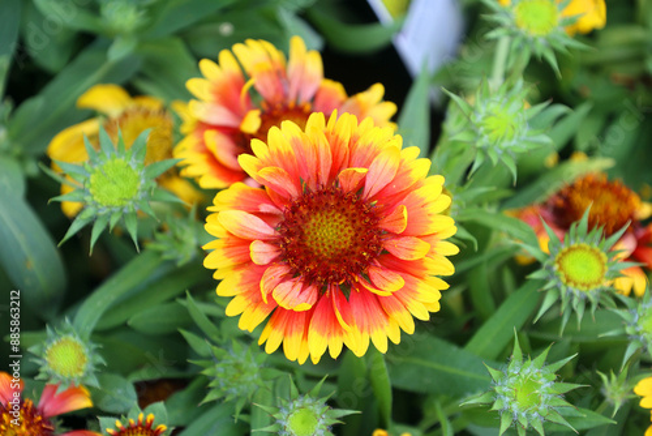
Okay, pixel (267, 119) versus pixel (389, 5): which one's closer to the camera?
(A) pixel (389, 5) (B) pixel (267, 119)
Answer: B
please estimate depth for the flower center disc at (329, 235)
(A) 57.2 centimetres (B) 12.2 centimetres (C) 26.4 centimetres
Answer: C
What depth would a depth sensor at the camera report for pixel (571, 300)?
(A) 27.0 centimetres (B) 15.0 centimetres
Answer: A
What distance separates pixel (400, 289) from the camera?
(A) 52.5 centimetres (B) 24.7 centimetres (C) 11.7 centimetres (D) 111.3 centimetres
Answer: B
